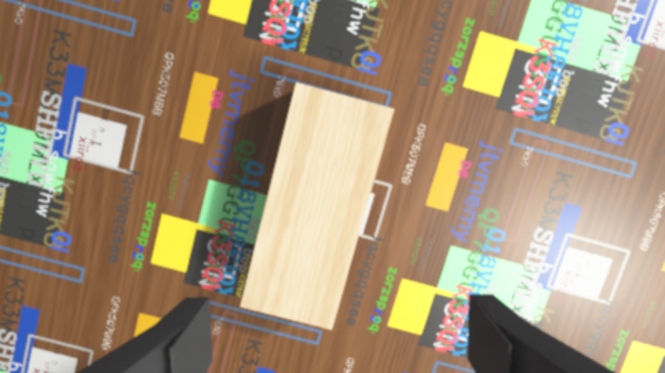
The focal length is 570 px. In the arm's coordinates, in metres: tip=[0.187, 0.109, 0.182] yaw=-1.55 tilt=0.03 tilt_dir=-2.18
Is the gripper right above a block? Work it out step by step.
Block: at (315, 205)
Spot straight below the gripper: (331, 223)
Error right in the image ≈ -0.009 m
Error up in the image ≈ 0.009 m
Image right, in the arm's axes = (cos(yaw), sin(yaw)) = (cos(-1.55), sin(-1.55)) = (0.021, -1.000)
Image up, in the arm's axes = (-sin(yaw), cos(yaw)) = (1.000, 0.021)
Move = error right × image right + error up × image up = -0.009 × (0.021, -1.000) + 0.009 × (1.000, 0.021) = (0.009, 0.009) m
New position = tip + move = (0.187, 0.109) + (0.009, 0.009) = (0.196, 0.118) m
Length of the move = √(0.009² + 0.009²) = 0.013 m
Lined up (within 0.02 m)? 0.013 < 0.02, so yes
